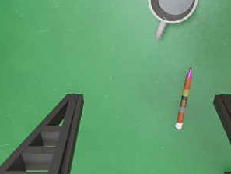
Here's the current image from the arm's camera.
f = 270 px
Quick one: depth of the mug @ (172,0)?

17.9 inches

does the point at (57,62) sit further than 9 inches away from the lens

Yep

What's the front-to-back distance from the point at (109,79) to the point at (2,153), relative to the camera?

5.4 inches

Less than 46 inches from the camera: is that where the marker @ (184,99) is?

Yep

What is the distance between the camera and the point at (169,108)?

20.8 inches

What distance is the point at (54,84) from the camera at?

22.6 inches

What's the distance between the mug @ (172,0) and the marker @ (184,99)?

7.2 inches

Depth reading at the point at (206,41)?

18.4 inches

